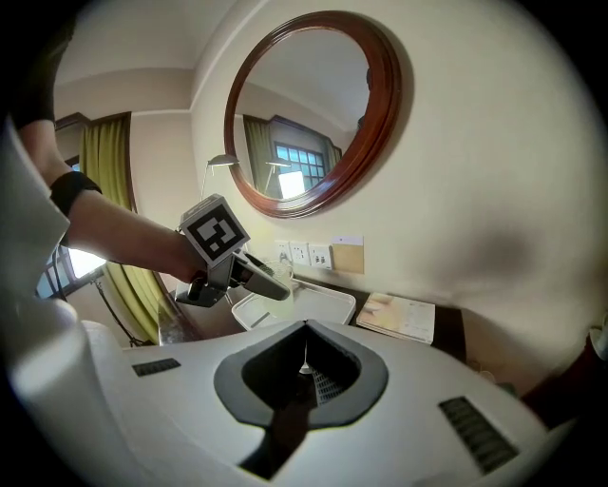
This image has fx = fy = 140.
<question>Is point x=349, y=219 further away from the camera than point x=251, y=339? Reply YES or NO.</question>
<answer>YES</answer>
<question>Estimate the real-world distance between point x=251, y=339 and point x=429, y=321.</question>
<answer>roughly 367 millimetres</answer>
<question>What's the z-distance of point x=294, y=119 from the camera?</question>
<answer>roughly 354 millimetres</answer>
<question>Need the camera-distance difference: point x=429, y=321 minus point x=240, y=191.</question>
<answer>roughly -403 millimetres</answer>
